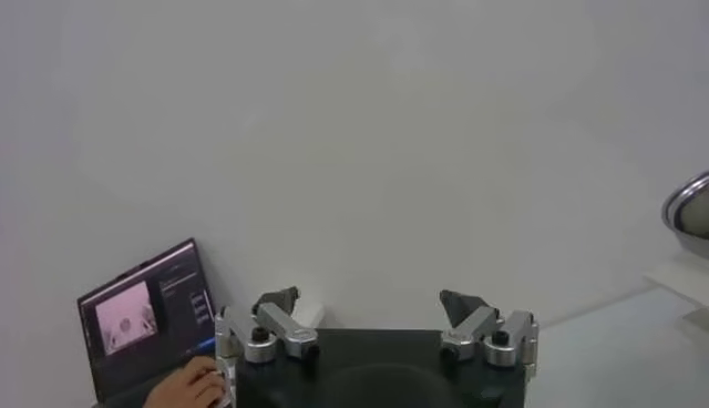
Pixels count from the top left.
### State how much farther from the camera the point at column 390, row 272 is than the point at column 191, row 380. In mm, please. Number only.
218

### Can you tell how far the point at column 417, row 245 is from the camera (mm)? Number only.
689

### Of the point at column 688, row 292 and the laptop at pixel column 144, row 320, which is a longer way from the camera?
laptop at pixel column 144, row 320

### What's the camera's distance to the point at column 218, row 236 (mm)? Number only.
770

